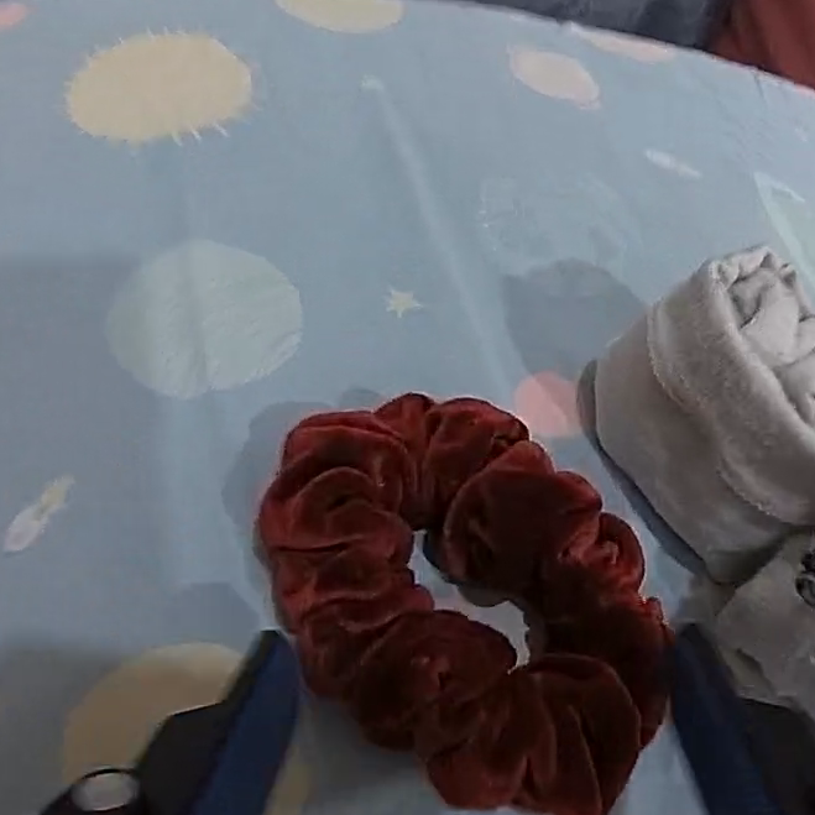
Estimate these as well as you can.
Q: In an upside-down mirrored copy of this picture, flipped only top to bottom, which half holds the dark red scrunchie: left or right?
A: right
Q: Stitching this image onto the right end of a panorama, would the dark red scrunchie sit nearer the stitch line than the far edge?
A: no
